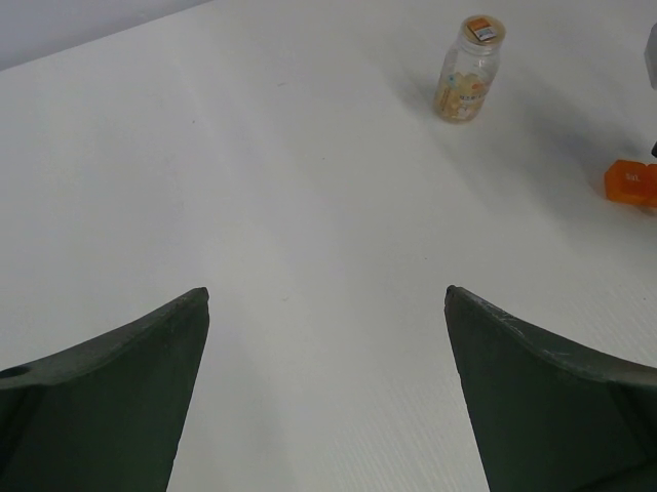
The z-distance from the camera to pixel (225, 179) is 40.3 cm.
Between pixel (374, 112) and pixel (77, 35), the distance is 37.3 cm.
Comparing how far pixel (187, 354) and pixel (77, 35) are from the camera, the farther is pixel (77, 35).
The actual distance between pixel (225, 179) and pixel (193, 360) is close to 29.4 cm.
As for pixel (352, 331) and pixel (374, 112), the farther away is pixel (374, 112).
The camera sees pixel (193, 360) at a depth of 13.7 cm.
